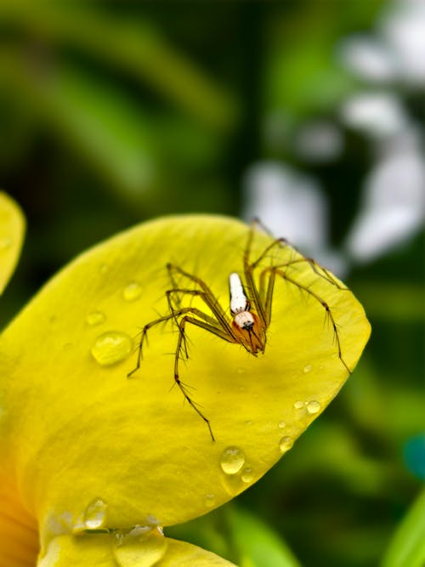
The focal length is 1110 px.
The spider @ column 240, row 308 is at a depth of 122 mm.
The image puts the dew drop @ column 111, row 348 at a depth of 112 mm.
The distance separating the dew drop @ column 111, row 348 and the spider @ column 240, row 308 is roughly 17 mm.
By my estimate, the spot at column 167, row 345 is 111 mm from the camera.
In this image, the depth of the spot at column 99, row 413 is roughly 110 mm.
